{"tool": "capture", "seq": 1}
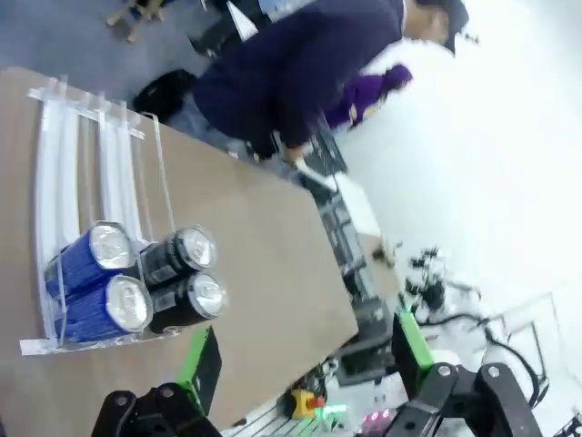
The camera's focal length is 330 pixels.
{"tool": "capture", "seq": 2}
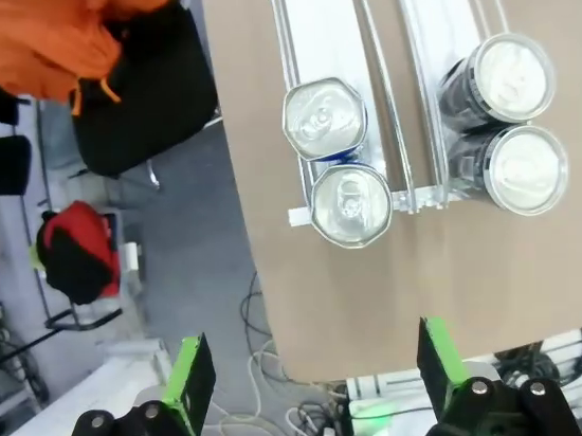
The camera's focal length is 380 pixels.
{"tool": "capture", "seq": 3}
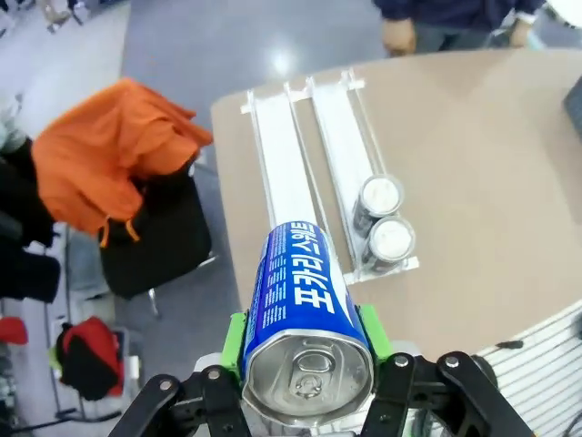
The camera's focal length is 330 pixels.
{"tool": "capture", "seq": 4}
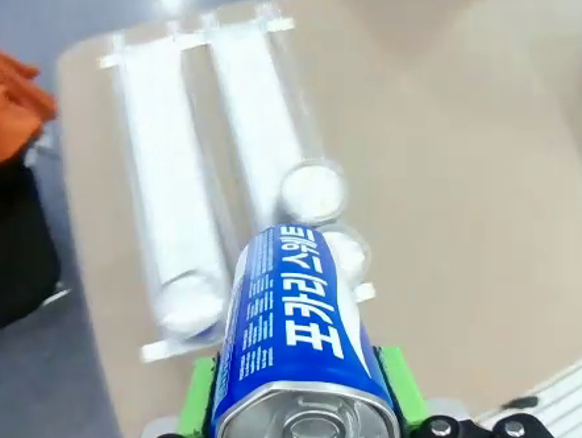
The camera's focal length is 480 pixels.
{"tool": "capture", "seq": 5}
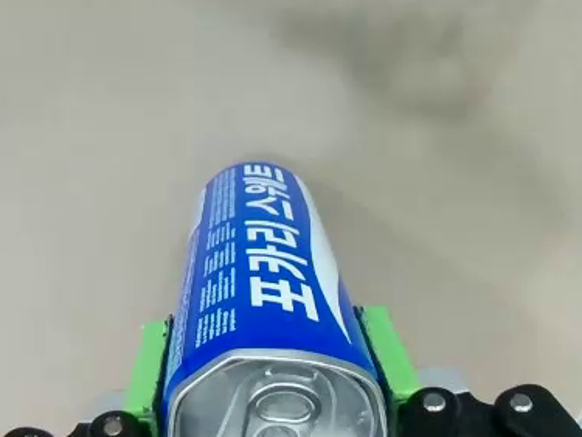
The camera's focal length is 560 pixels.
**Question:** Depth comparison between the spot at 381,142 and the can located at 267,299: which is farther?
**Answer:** the spot at 381,142

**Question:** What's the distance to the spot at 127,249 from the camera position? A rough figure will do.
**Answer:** 26cm

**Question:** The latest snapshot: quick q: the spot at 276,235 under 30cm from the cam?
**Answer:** yes

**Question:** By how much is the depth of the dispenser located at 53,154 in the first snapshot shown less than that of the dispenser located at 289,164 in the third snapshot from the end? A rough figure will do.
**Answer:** 21cm

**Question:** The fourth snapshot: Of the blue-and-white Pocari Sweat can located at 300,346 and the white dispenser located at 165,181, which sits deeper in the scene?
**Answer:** the white dispenser

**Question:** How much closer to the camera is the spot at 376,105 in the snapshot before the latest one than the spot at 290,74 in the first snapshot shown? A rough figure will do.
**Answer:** 25cm

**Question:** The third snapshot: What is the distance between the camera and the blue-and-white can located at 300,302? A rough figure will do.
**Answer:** 11cm

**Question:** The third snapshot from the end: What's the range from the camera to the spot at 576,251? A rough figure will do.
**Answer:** 48cm

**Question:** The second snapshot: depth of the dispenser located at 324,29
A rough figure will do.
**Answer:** 35cm

